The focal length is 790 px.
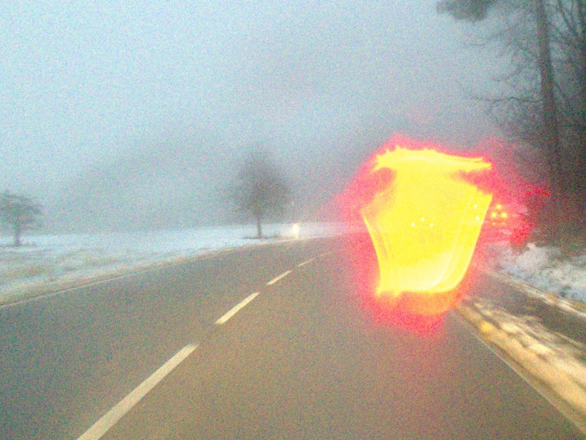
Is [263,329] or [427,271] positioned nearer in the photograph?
[263,329]

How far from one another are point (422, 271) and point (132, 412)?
1735 cm

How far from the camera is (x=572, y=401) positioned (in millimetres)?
6742

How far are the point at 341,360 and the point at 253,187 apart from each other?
50113 millimetres

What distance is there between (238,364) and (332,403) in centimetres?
189

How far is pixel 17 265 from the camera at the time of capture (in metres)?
21.9

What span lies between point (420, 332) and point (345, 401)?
4.22 meters

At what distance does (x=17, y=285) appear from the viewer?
52.7 feet

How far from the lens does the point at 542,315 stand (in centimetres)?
1151

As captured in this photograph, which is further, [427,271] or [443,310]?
[427,271]

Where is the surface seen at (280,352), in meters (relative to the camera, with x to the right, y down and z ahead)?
(-0.14, 1.38, 8.69)

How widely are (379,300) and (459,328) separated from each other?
3593mm

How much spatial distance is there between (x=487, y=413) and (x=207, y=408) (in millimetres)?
2221

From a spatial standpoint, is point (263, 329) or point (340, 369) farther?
point (263, 329)

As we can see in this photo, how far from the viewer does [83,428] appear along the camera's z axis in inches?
225

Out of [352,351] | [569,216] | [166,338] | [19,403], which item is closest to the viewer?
[19,403]

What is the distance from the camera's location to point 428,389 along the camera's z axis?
7097 mm

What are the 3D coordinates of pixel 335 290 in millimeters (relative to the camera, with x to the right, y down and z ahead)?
(862, 1343, 15925)

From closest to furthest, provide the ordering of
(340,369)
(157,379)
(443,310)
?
1. (157,379)
2. (340,369)
3. (443,310)

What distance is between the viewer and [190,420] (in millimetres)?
5960

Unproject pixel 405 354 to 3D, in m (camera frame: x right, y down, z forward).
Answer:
(1.29, 1.46, 8.98)

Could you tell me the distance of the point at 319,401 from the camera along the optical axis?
6600 mm

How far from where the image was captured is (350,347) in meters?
9.21
